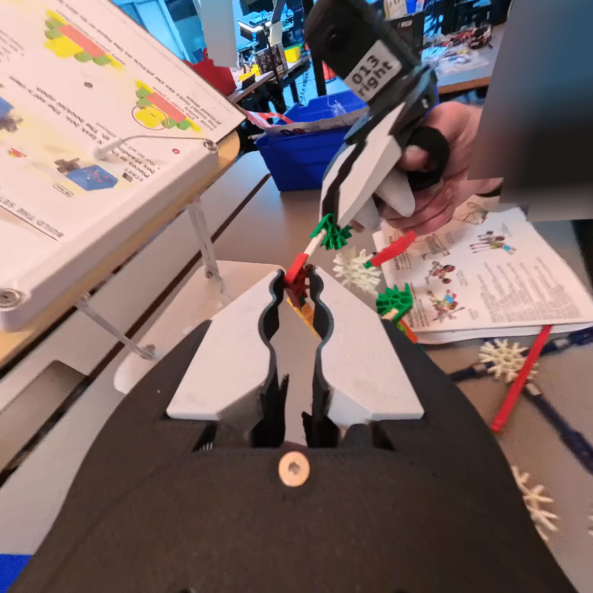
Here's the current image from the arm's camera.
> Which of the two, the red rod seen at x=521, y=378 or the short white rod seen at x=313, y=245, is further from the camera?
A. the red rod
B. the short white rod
A. the red rod
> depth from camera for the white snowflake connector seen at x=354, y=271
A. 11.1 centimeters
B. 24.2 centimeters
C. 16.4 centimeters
C. 16.4 centimeters
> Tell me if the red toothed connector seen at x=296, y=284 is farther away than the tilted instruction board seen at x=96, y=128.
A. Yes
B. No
B. No
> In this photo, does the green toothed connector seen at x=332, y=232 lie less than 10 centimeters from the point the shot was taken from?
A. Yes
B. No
B. No
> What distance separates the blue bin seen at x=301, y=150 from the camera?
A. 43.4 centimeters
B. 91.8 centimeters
A. 43.4 centimeters
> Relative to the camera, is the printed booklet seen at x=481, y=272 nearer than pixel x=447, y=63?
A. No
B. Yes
B. Yes
